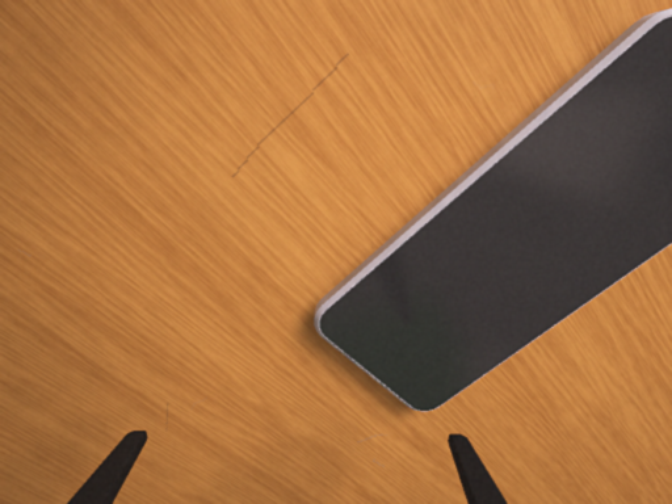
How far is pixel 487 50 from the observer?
0.112 m

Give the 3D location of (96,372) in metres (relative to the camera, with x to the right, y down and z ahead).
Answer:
(-0.101, 0.050, 0.152)

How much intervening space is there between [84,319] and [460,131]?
0.514 ft

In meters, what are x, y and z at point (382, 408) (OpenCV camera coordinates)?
(0.022, 0.073, 0.169)

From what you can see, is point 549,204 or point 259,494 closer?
point 549,204

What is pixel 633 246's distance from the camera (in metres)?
0.133

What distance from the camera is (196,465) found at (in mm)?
177

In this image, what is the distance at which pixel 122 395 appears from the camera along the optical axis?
15.8 cm

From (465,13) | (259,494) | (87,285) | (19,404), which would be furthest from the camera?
(259,494)

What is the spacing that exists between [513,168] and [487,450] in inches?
5.73

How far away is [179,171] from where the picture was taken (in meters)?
0.121

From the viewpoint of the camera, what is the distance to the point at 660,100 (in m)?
0.113

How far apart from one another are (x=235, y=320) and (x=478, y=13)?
135 mm

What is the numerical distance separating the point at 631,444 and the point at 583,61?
19.2 centimetres

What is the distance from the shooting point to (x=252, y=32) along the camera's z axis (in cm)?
10.7

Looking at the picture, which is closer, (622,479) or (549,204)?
(549,204)

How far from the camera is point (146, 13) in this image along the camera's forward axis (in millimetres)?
104
